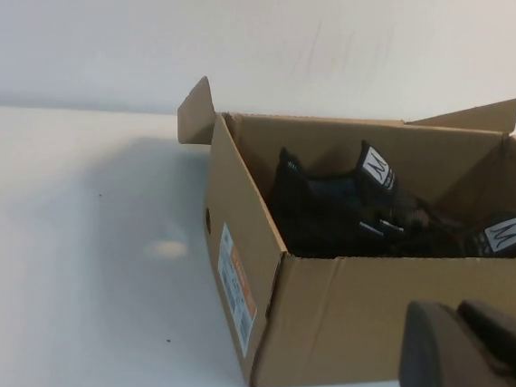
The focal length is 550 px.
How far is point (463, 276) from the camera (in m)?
0.375
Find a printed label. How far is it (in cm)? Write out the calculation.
Position in the image: (507, 233)
Endpoints: (502, 222), (512, 245)
Size in pixels = √((512 - 502)² + (245 - 222)²) = 25 px
Real size ≈ 1.9 cm
Depth = focal length × real size / size in pixels = 550 × 1.9 / 25 = 41.8 cm
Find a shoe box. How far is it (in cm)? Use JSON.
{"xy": [311, 321], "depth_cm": 36.9}
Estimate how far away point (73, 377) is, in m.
0.390
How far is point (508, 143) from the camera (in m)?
0.574
